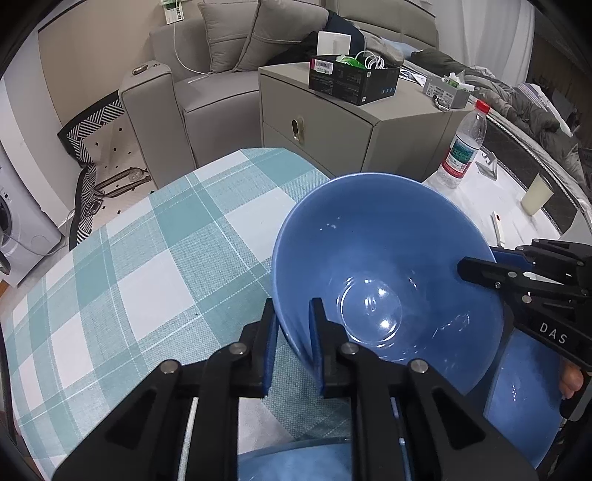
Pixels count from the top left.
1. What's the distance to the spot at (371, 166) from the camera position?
Roughly 40.3 centimetres.
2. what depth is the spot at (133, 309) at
That's 18.2 centimetres.
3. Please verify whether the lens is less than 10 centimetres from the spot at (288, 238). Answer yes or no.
No.
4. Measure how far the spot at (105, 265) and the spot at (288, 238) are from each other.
Around 23.9 centimetres.
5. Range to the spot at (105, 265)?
Depth: 20.5 centimetres.
